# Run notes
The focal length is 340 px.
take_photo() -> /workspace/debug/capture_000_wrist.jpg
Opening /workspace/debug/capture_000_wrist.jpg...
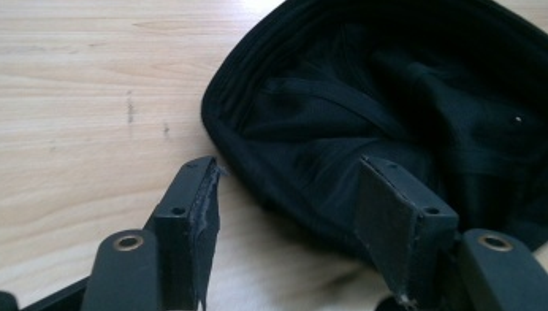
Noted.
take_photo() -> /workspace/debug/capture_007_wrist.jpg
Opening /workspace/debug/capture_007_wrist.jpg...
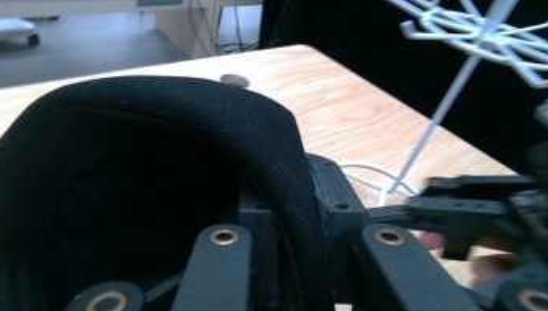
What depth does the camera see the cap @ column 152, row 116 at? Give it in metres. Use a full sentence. The distance from the camera to the cap @ column 152, row 116 is 0.085 meters.
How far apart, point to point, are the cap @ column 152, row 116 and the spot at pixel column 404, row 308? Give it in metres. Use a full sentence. The actual distance between the cap @ column 152, row 116 and the spot at pixel column 404, row 308 is close to 0.068 meters.
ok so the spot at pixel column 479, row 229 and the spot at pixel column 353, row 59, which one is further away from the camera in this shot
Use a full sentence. As for the spot at pixel column 479, row 229 and the spot at pixel column 353, row 59, the farther away is the spot at pixel column 353, row 59.
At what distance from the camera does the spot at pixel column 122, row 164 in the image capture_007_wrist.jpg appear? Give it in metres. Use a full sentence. The range from the camera to the spot at pixel column 122, row 164 in the image capture_007_wrist.jpg is 0.153 meters.
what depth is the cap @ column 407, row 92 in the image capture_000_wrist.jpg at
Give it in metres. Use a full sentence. The distance from the camera to the cap @ column 407, row 92 in the image capture_000_wrist.jpg is 0.219 meters.
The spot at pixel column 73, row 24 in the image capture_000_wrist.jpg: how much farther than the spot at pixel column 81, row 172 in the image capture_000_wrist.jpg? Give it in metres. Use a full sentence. The difference in camera distance, the spot at pixel column 73, row 24 in the image capture_000_wrist.jpg minus the spot at pixel column 81, row 172 in the image capture_000_wrist.jpg, is 0.075 meters.
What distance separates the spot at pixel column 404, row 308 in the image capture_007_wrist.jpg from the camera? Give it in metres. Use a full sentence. The camera is separated from the spot at pixel column 404, row 308 in the image capture_007_wrist.jpg by 0.056 meters.
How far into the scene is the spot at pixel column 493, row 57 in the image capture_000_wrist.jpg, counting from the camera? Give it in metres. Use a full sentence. The spot at pixel column 493, row 57 in the image capture_000_wrist.jpg is at a depth of 0.206 meters.
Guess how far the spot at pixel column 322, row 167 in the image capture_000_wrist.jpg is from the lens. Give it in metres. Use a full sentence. The spot at pixel column 322, row 167 in the image capture_000_wrist.jpg is at a depth of 0.195 meters.
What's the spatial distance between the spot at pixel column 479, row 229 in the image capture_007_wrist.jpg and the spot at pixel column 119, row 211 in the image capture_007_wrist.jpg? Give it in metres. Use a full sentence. The Euclidean distance from the spot at pixel column 479, row 229 in the image capture_007_wrist.jpg to the spot at pixel column 119, row 211 in the image capture_007_wrist.jpg measures 0.190 meters.
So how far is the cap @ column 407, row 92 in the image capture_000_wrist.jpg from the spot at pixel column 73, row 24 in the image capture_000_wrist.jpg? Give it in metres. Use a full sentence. The direct distance between the cap @ column 407, row 92 in the image capture_000_wrist.jpg and the spot at pixel column 73, row 24 in the image capture_000_wrist.jpg works out to 0.243 meters.
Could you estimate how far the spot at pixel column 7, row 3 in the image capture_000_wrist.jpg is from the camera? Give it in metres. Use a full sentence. Seen from the camera, the spot at pixel column 7, row 3 in the image capture_000_wrist.jpg lies at a depth of 0.250 meters.
